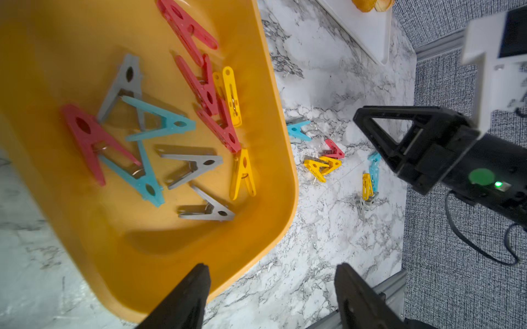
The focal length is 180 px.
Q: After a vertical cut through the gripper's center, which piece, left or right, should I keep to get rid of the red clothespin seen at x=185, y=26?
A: right
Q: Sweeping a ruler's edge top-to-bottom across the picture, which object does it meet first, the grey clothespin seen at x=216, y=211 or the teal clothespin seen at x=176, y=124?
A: the teal clothespin
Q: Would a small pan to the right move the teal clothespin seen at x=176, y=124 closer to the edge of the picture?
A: yes
